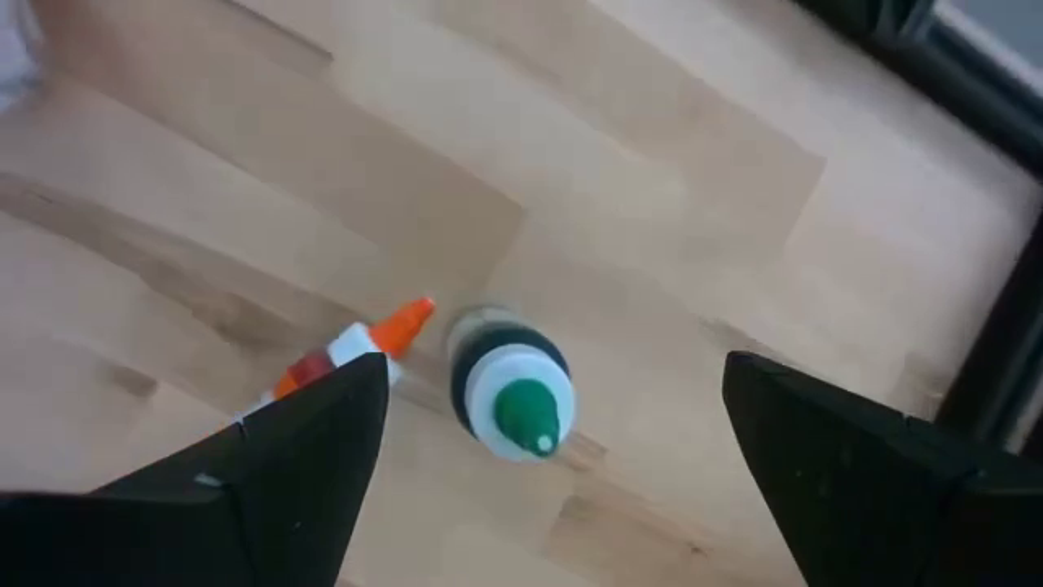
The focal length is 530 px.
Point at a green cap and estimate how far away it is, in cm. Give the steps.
Position in the image: (527, 405)
Edges: (526, 379), (526, 449)
Span in the image = 449 − 379 = 70 px
Real span ≈ 1.7 cm
Depth = focal length × real span ÷ span in the image = 530 × 1.7 ÷ 70 = 12.9 cm
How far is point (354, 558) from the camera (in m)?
0.222
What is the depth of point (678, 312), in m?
0.239
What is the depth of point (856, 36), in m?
0.238
